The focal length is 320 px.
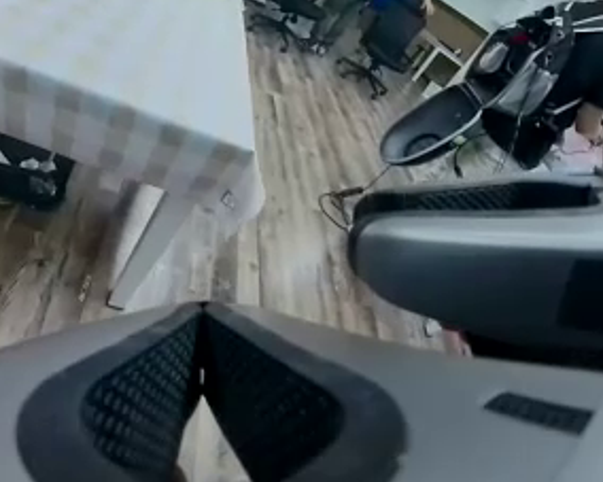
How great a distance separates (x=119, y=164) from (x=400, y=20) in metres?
3.415

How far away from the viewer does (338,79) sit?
2959 millimetres

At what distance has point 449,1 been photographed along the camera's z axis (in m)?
4.008

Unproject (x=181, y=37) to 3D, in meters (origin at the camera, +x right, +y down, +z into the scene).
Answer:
(-0.200, -0.360, 0.464)

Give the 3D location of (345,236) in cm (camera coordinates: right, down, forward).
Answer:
(22.2, -1.9, 171.5)

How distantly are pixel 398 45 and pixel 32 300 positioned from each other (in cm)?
361.0

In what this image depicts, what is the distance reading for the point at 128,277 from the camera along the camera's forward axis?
70.6 cm

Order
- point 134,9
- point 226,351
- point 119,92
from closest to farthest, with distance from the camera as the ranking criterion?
point 226,351, point 119,92, point 134,9

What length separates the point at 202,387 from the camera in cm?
11.4

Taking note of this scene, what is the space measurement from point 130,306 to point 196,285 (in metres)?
0.240

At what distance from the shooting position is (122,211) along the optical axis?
1.005m

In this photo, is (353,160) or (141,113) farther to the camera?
(353,160)

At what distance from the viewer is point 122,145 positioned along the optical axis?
0.347 meters

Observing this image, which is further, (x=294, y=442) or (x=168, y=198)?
(x=168, y=198)

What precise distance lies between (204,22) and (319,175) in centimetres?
134.7

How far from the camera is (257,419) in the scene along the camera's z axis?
0.308 ft

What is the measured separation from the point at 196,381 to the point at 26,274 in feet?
3.131

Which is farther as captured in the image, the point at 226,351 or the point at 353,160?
the point at 353,160

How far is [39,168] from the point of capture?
2.248 ft

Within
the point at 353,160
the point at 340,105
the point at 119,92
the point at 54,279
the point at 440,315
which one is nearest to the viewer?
the point at 440,315

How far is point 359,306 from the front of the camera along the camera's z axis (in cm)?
153.0

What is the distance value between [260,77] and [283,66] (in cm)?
45.3

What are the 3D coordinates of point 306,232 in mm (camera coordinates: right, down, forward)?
(26, -38, 1552)
